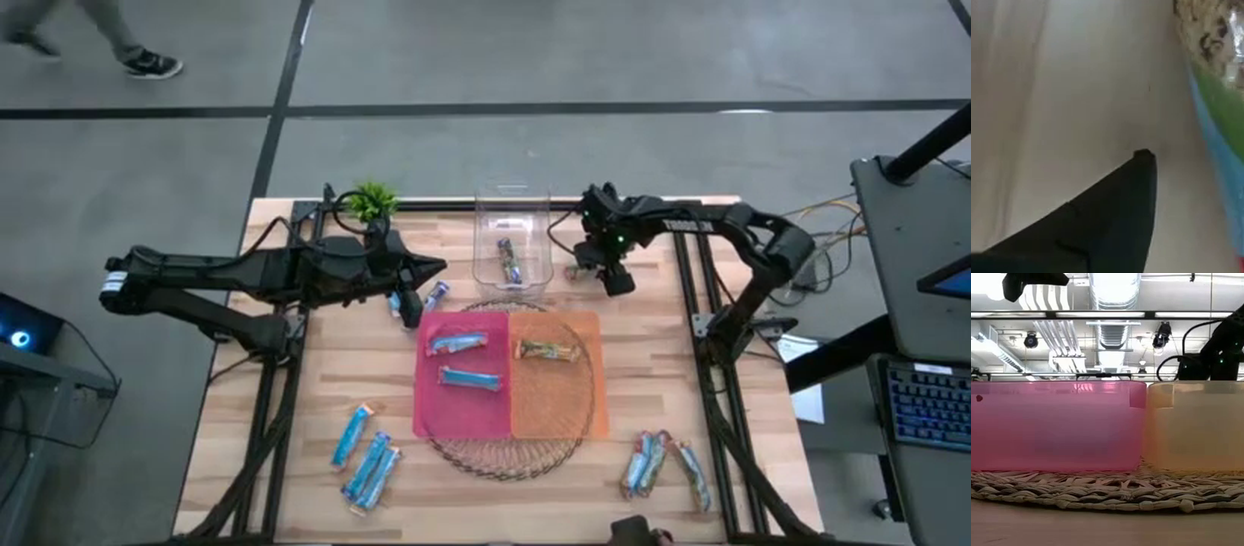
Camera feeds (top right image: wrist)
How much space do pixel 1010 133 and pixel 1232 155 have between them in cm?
6.0

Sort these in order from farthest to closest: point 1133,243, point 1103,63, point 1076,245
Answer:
1. point 1103,63
2. point 1133,243
3. point 1076,245

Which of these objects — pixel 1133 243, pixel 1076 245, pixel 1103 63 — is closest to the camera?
pixel 1076 245

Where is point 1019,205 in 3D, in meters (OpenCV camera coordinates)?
(-0.024, 0.019, 0.123)

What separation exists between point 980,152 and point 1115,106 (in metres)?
0.04

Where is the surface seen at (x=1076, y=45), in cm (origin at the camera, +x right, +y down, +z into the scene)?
(-0.8, -2.4, 10.9)

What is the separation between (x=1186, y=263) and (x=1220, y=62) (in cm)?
6.6

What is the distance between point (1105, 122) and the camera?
4.48 inches

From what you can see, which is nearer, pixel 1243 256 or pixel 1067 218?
pixel 1067 218

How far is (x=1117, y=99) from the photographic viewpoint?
0.366 ft

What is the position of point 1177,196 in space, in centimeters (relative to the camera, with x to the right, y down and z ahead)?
(2.1, 1.8, 11.8)

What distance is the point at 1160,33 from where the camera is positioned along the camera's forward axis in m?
0.10

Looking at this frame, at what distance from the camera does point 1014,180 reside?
0.12 meters

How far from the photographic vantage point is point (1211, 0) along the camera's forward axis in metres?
0.09

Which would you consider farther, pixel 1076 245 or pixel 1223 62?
pixel 1223 62

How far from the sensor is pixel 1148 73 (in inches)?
4.27

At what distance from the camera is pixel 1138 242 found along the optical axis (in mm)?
89

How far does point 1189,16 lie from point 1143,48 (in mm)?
19

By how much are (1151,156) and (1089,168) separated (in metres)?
0.02

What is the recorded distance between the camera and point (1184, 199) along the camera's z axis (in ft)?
0.39

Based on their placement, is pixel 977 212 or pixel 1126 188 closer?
pixel 1126 188

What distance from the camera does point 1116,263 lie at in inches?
2.91

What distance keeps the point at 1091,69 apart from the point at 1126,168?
0.104 feet
